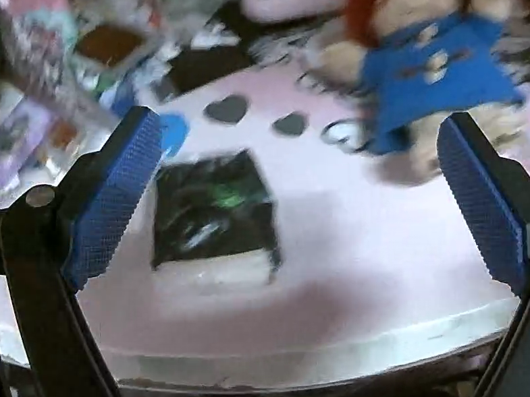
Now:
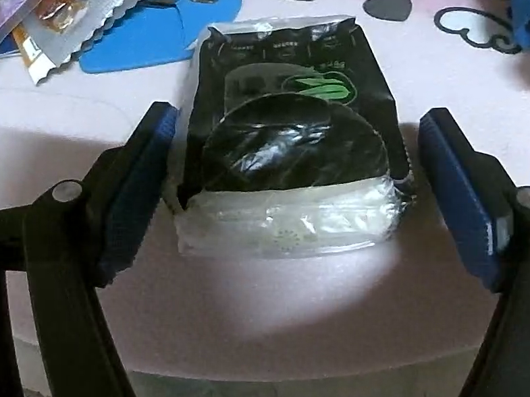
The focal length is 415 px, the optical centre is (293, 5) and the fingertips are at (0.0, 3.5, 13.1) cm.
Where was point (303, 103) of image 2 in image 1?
[214, 210]
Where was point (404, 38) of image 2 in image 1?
[297, 150]
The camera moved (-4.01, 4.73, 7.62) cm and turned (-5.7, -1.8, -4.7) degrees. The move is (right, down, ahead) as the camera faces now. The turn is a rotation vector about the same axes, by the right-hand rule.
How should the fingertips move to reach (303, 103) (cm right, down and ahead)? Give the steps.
Match in image 1: (214, 210)
Lens distortion: too large to triangulate
Depth by eye ≈ 10.9 cm
Right of the camera = (x − centre x) × depth / focal length = (303 − 293) × 10.9 / 415 = 0.3 cm
Down from the camera = (y − centre y) × depth / focal length = (103 − 5) × 10.9 / 415 = 2.6 cm
Offset = (right, down, depth) − fingertips = (0.3, 2.6, 10.9) − (0.0, 3.5, 13.1) = (0.3, -0.9, -2.2) cm
Is that point where the fingertips would close? maybe
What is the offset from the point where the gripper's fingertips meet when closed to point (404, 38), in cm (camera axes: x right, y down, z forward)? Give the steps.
Match in image 1: (297, 150)
Lens distortion: small
Without the rotation = (297, 150) rotated by (5.7, 1.8, 4.7) degrees = (300, 106)
Disparity in x = 300 − 404 = -104 px
Pixels from centre = 300 − 293 = 7 px
Depth = (focal length × move right − pixels from centre × move ahead) / disparity = (415 × (-4.01) − 7 × 7.62) / (-104) = (-1664.15 − 53.34) / (-104) = -1717.49 / (-104) = 16.5 cm
Right of the camera = (x − centre x) × depth / focal length = (404 − 293) × 16.5 / 415 = 4.4 cm
Down from the camera = (y − centre y) × depth / focal length = (38 − 5) × 16.5 / 415 = 1.3 cm
Offset = (right, down, depth) − fingertips = (4.4, 1.3, 16.5) − (0.0, 3.5, 13.1) = (4.4, -2.2, 3.4) cm
Is that point where the fingertips would close? no
